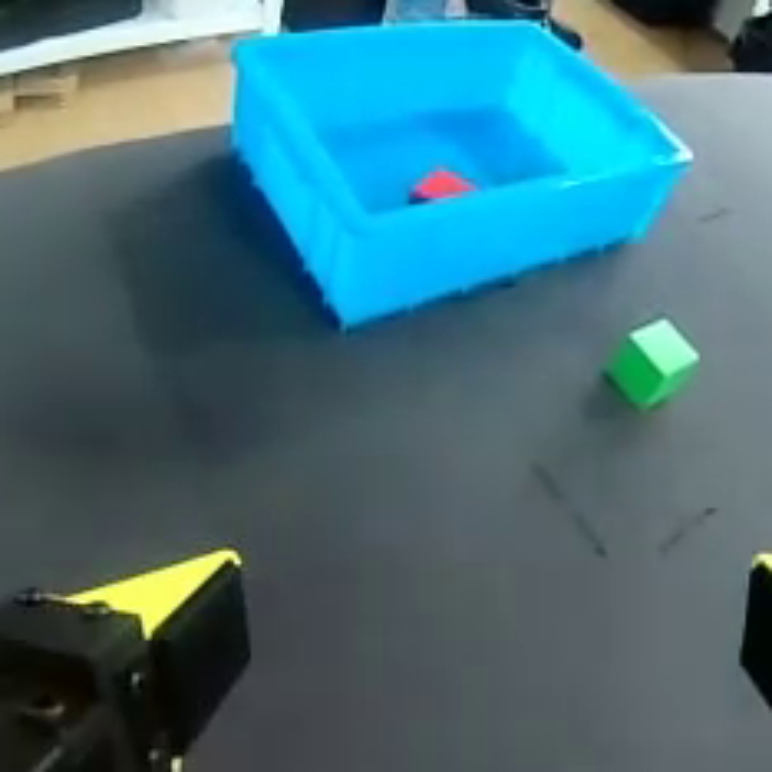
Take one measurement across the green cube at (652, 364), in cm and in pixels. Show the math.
True size ≈ 4.2 cm
Edges: (624, 393), (682, 335)
Size in the image = √((682 - 624)² + (393 - 335)²) = 82 px
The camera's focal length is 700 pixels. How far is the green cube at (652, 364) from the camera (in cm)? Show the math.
Distance from the camera = focal length · true size / size in the image = 700 · 4.2 / 82 = 35.9 cm
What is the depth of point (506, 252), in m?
0.361
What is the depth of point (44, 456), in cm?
23.8
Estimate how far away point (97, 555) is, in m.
0.220
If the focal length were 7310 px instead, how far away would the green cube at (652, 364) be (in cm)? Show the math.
Distance from the camera = focal length · true size / size in the image = 7310 · 4.2 / 82 = 374.4 cm
